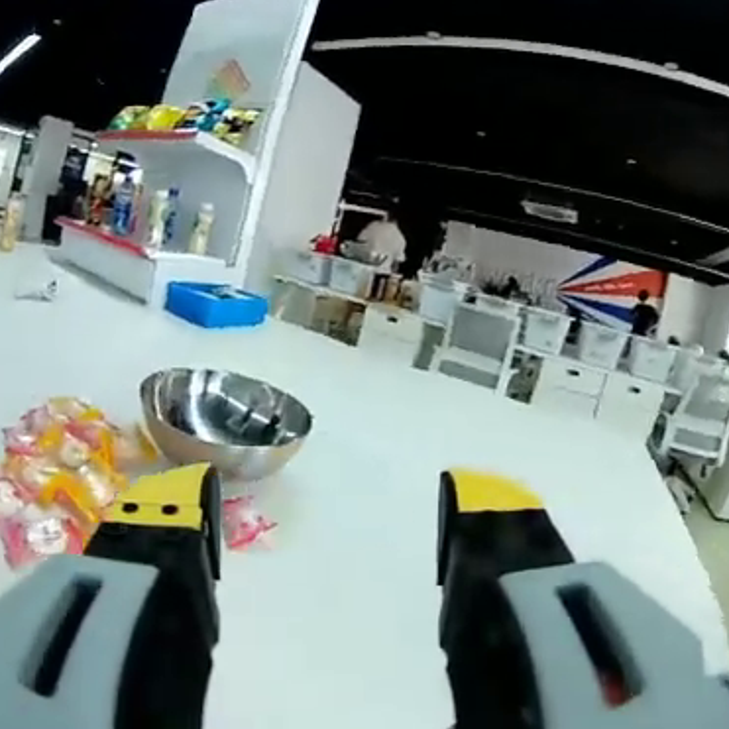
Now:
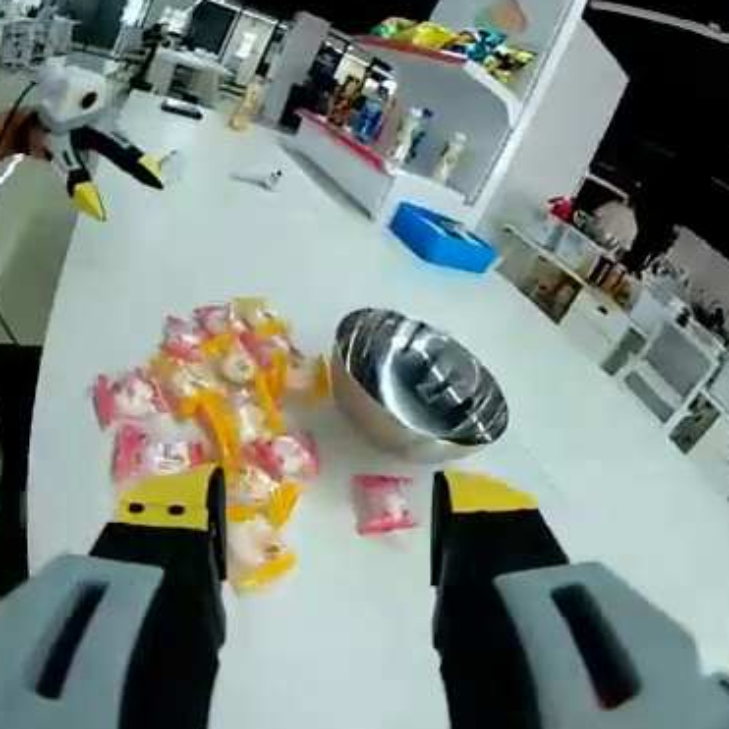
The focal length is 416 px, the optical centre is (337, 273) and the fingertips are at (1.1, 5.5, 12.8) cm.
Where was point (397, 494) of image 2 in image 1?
[246, 507]
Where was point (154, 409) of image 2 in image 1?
[20, 503]
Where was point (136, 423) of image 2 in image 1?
[11, 518]
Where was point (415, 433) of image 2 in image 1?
[236, 452]
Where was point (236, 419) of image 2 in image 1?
[88, 490]
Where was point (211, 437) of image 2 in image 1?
[73, 512]
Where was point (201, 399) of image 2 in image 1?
[55, 484]
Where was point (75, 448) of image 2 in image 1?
out of view
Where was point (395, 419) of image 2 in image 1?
[219, 445]
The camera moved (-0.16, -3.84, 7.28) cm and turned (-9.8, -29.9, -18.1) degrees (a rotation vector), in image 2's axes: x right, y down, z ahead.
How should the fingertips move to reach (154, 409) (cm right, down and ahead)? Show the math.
In image 1: (20, 503)
Lens distortion: too large to triangulate
Depth by eye ≈ 30.4 cm
Right of the camera ≈ -15.1 cm
Down from the camera ≈ 11.2 cm
From the fingertips = (right, down, depth) − fingertips = (-15.1, 11.2, 30.4) − (1.1, 5.5, 12.8) = (-16.2, 5.7, 17.6) cm
Is that point where the fingertips would close? no
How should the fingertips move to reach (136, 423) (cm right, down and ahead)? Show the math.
In image 1: (11, 518)
Lens distortion: too large to triangulate
Depth by eye ≈ 28.7 cm
Right of the camera ≈ -16.0 cm
Down from the camera ≈ 12.0 cm
From the fingertips = (right, down, depth) − fingertips = (-16.0, 12.0, 28.7) − (1.1, 5.5, 12.8) = (-17.1, 6.5, 15.9) cm
Is that point where the fingertips would close? no
